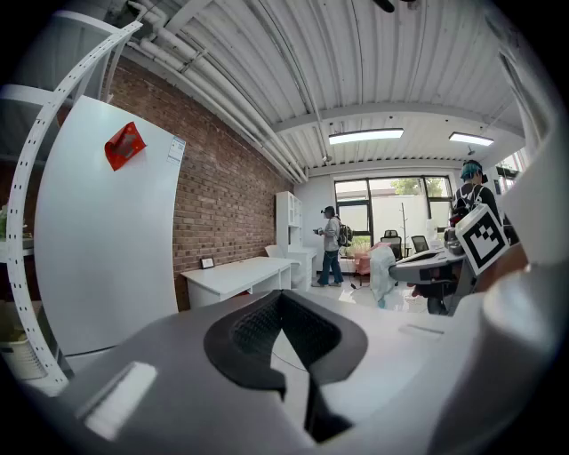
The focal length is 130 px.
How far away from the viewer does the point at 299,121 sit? Somewhere near 70.6 inches.
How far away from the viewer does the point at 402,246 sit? Somewhere near 109.6 inches.
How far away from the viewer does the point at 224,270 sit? Somewhere near 48.3 inches.
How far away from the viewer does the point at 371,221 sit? Somewhere near 132.3 inches.
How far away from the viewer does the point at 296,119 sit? Somewhere near 71.3 inches.
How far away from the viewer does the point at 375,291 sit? Somewhere near 7.2 inches.
